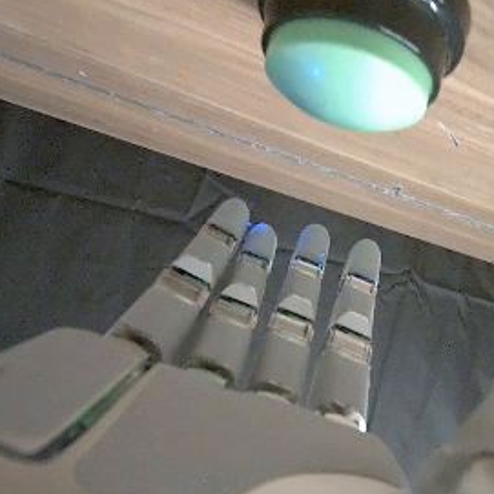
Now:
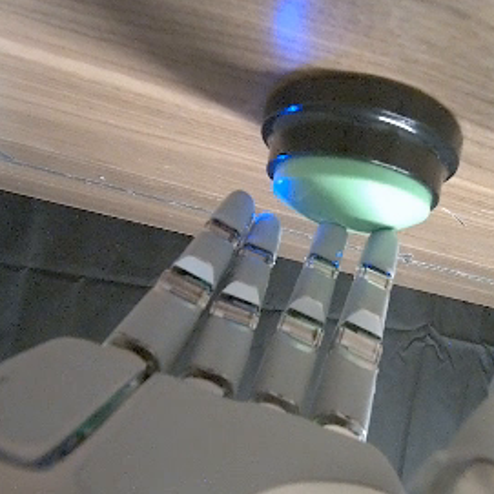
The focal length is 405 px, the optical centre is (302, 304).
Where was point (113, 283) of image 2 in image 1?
[93, 203]
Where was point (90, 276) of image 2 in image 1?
[69, 193]
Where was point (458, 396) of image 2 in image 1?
[435, 341]
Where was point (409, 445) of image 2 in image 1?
[384, 384]
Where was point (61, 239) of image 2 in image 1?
[37, 151]
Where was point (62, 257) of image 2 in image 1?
[40, 171]
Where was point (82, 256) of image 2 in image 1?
[61, 171]
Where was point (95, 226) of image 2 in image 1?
[75, 140]
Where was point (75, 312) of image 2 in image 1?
[53, 230]
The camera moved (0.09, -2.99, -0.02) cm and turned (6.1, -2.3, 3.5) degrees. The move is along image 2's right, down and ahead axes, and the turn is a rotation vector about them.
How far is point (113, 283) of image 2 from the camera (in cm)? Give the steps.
In image 1: (93, 203)
Lens distortion: small, but non-square pixels can throw off triangulation
Estimated depth: about 71.2 cm
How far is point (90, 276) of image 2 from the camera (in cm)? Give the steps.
In image 1: (69, 193)
Lens distortion: small, but non-square pixels can throw off triangulation
Estimated depth: about 70.7 cm
